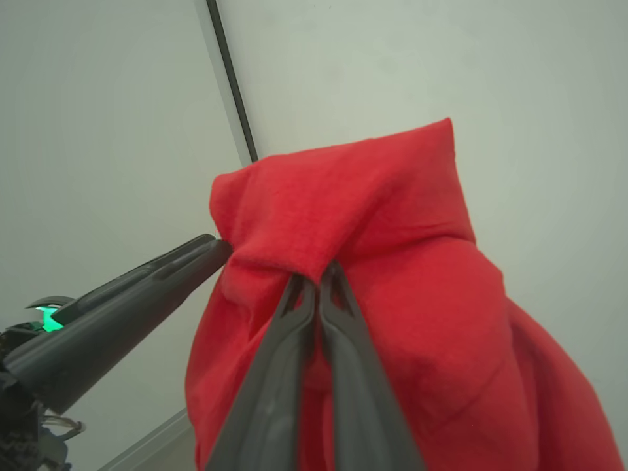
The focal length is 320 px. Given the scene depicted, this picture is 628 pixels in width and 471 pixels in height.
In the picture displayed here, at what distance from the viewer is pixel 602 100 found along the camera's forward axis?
306 mm

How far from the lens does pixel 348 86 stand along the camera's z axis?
55.7 centimetres

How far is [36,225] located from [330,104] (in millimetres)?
572

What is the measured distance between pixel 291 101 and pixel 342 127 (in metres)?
0.151

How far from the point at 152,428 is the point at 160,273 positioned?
817mm

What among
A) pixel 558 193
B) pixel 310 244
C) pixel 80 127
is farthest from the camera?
pixel 80 127

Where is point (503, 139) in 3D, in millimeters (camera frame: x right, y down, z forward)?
(240, -123, 394)

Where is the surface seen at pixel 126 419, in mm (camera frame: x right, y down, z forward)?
(-432, 423, 706)

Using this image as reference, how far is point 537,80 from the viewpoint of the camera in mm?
346

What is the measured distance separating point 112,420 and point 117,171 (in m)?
0.542

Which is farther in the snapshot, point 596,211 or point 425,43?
point 425,43

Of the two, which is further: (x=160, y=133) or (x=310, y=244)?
(x=160, y=133)

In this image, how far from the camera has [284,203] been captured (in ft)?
0.366

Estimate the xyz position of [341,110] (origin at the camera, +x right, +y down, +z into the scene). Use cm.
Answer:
(5.2, -22.4, 58.7)

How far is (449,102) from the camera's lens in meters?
0.433

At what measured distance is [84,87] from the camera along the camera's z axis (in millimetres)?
600

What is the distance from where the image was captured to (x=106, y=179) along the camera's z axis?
61.7 centimetres

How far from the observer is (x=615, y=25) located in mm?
280

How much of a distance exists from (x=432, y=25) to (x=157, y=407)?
0.929m

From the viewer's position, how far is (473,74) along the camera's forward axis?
39.7cm

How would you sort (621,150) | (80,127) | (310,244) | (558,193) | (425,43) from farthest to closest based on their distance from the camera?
(80,127) → (425,43) → (558,193) → (621,150) → (310,244)

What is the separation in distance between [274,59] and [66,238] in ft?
1.741

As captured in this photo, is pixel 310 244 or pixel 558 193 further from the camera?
pixel 558 193
